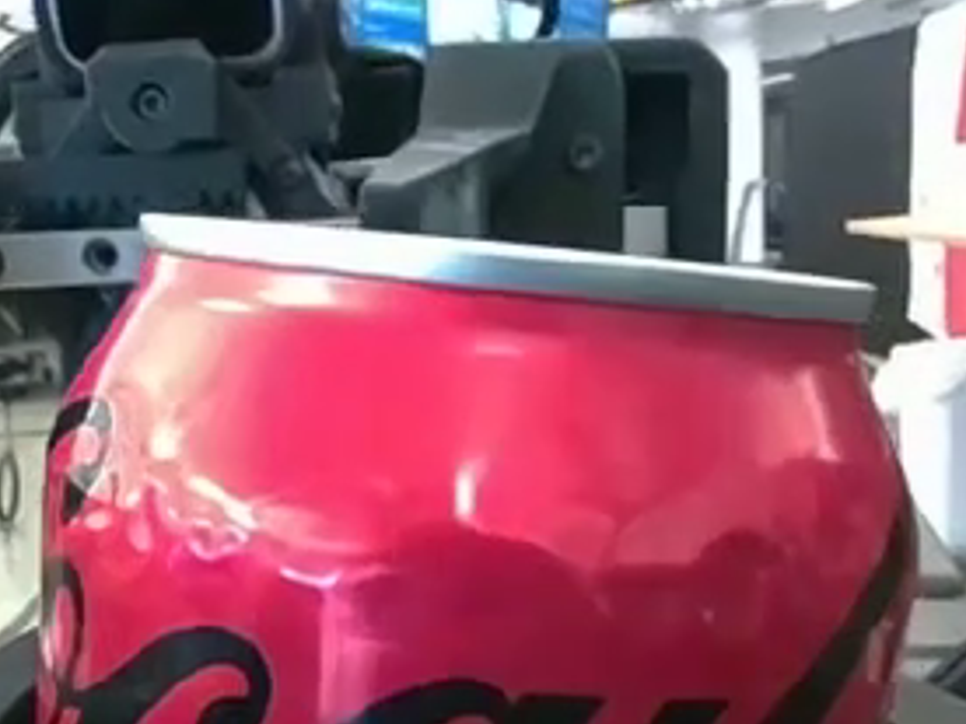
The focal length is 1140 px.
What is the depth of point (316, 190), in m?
0.19
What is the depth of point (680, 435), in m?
0.07
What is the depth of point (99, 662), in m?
0.08
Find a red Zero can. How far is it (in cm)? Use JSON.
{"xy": [484, 522], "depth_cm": 6.7}
